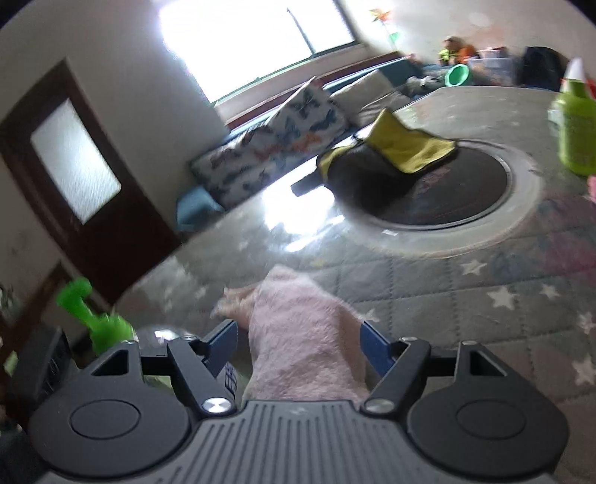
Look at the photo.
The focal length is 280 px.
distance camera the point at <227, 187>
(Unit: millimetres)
1727
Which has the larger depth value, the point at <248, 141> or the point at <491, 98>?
point at <248, 141>
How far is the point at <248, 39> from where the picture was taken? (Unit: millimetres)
2260
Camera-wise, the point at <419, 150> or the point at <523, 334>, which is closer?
point at <523, 334>
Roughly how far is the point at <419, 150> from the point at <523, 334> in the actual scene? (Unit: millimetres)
384
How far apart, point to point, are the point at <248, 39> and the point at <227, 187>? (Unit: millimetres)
1966
